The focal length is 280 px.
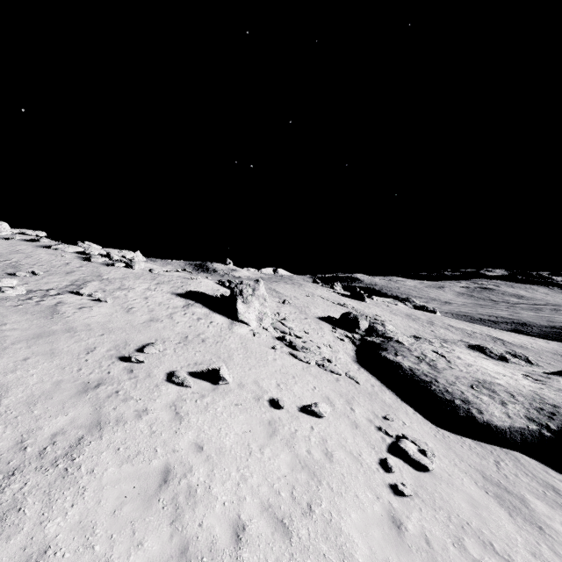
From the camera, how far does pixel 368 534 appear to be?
22.3 feet

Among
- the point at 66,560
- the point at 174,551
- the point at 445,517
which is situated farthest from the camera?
the point at 445,517

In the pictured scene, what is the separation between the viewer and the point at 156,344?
1245 centimetres

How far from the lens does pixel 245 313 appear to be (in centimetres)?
1958

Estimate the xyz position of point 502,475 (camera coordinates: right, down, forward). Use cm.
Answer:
(898, 787, 1138)

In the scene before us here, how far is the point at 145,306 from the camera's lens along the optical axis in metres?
16.6

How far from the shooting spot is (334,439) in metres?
10.2

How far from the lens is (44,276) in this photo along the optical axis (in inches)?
668

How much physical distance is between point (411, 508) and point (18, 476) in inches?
384

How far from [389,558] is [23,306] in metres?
16.5

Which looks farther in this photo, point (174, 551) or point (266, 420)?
point (266, 420)

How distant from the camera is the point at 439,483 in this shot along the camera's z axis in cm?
965

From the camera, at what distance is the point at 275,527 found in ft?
20.4

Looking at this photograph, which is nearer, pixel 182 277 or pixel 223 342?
pixel 223 342

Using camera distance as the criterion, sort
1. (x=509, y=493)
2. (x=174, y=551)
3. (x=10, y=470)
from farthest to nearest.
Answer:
(x=509, y=493) → (x=10, y=470) → (x=174, y=551)

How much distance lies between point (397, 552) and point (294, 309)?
23385mm

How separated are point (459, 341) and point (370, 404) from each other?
87.4 feet

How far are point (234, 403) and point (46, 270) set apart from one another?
15.9 m

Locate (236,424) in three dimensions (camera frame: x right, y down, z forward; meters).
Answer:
(-1.45, 4.70, 9.20)

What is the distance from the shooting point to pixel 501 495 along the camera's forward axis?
9945 millimetres

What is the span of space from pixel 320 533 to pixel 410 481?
15.0ft

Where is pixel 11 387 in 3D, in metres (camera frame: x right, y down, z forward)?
(-7.64, 3.03, 7.97)

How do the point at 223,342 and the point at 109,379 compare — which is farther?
the point at 223,342
